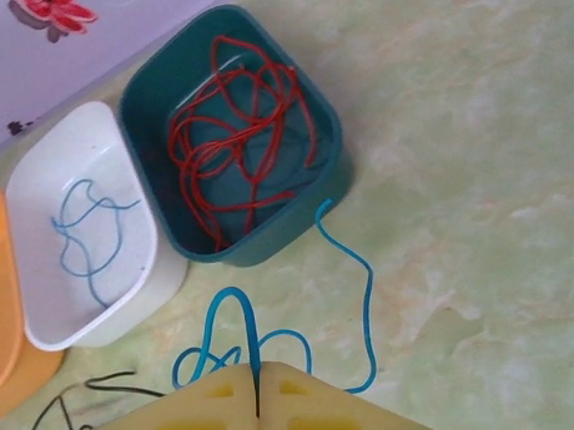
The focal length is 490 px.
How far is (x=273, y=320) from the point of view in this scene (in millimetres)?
395

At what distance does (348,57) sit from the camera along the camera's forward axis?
0.452 m

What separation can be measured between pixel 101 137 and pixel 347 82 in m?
0.283

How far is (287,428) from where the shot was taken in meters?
0.070

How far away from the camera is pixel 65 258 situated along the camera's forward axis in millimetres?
517

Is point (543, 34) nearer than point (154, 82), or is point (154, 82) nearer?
point (543, 34)

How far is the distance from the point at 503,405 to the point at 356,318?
0.107 metres

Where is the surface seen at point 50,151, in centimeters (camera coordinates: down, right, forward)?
(-7.2, -26.8, 52.7)

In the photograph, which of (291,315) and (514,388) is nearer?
(514,388)

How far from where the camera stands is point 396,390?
338mm

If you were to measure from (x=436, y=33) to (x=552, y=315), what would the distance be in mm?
245

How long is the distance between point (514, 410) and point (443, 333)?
5.9 cm

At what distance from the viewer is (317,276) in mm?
392

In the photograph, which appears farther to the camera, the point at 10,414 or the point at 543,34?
the point at 10,414

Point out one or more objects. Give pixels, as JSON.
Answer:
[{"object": "red cable", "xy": [238, 142]}, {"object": "black cable", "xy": [64, 410]}]

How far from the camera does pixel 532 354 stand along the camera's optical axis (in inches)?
12.29

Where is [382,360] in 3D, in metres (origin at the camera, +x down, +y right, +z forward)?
(0.102, 0.066, 0.349)

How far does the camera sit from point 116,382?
44.0cm
